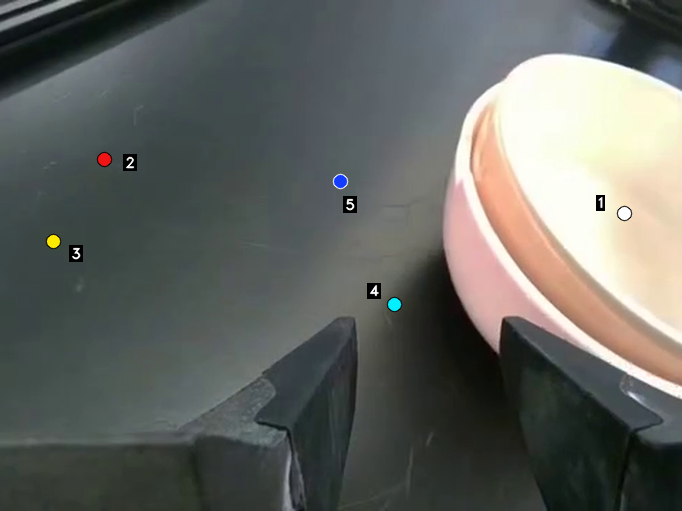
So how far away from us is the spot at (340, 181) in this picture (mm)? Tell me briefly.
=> Approximately 286 mm.
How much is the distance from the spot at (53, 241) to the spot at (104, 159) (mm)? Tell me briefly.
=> Around 57 mm.
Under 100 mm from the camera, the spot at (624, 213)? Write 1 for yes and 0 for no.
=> 0
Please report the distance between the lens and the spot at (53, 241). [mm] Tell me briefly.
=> Its depth is about 243 mm.
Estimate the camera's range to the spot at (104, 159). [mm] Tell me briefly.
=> Around 275 mm.
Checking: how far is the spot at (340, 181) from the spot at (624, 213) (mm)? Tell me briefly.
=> About 165 mm.
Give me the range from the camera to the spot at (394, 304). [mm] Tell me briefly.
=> Somewhere near 250 mm.
